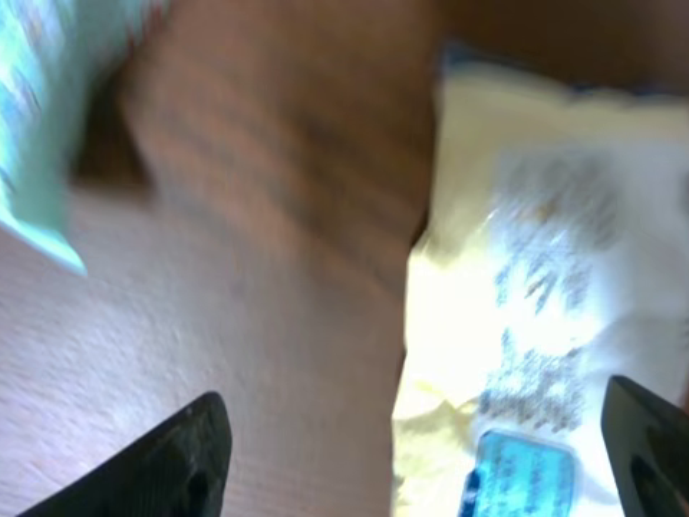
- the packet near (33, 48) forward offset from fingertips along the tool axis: 4 centimeters
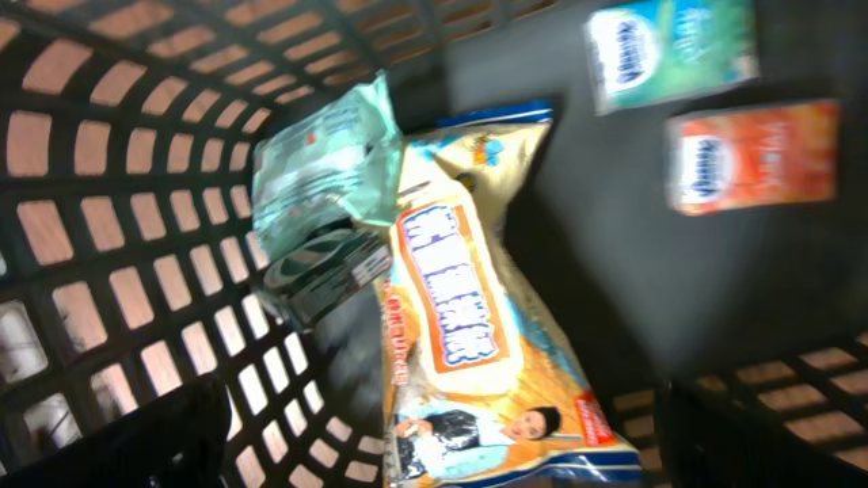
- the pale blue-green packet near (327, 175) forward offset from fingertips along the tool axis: 14 centimeters
